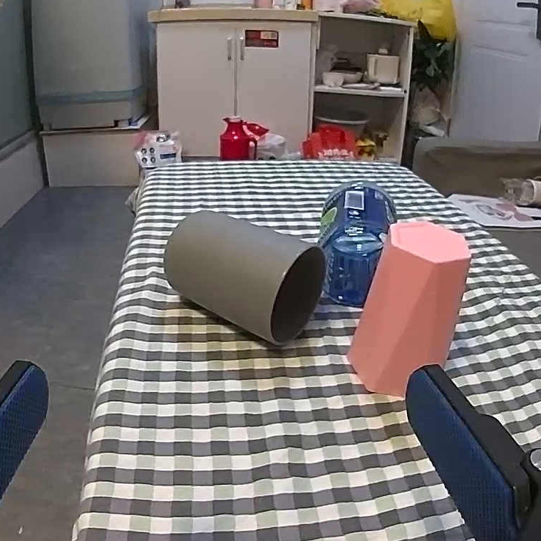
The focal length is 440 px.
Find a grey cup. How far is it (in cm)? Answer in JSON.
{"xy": [255, 276], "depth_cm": 26.9}
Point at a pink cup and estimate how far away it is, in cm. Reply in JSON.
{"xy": [410, 315], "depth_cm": 22.4}
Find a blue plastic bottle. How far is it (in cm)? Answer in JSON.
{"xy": [358, 215], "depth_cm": 32.8}
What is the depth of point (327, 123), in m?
2.020
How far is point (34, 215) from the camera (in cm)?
174.4
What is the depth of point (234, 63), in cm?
184.6
